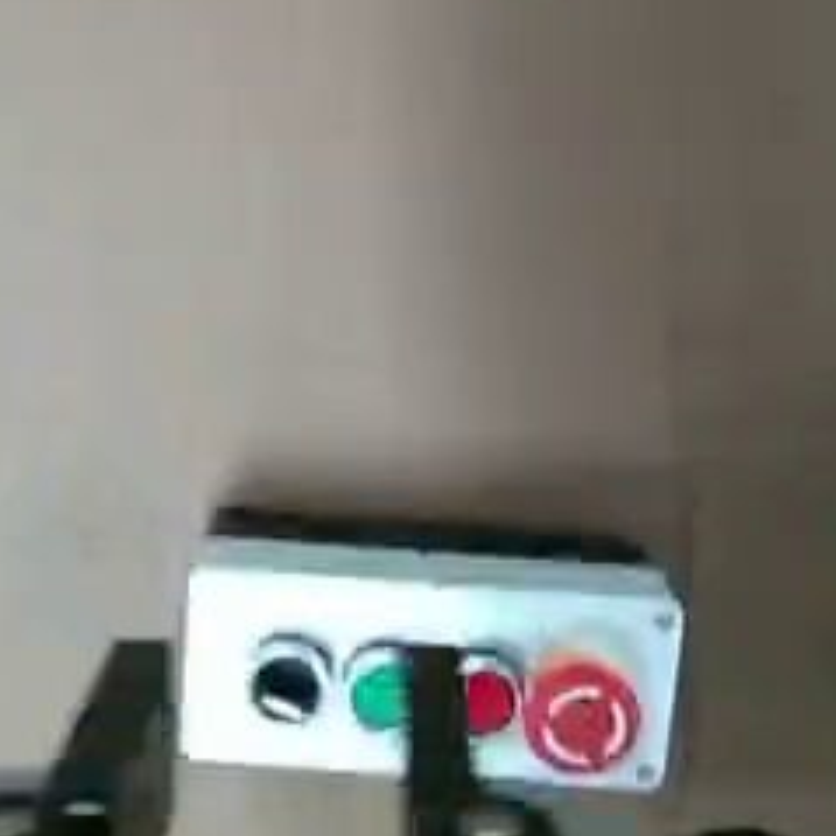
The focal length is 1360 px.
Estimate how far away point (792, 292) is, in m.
0.52
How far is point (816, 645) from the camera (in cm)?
54.0
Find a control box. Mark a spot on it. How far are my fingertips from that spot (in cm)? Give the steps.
Where the fingertips would meet: pixel (290, 715), depth ≈ 15.6 cm
Control box: pixel (306, 606), depth ≈ 46.4 cm
Ahead = object depth − fingertip depth = 46.4 − 15.6 = 30.8 cm
Right of the fingertips ≈ -1.1 cm
Down from the fingertips ≈ 6.3 cm
Total distance = √(ahead² + right² + down²) = √(30.8² + (-1.1)² + 6.3²) = 31.5 cm
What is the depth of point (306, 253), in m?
0.51
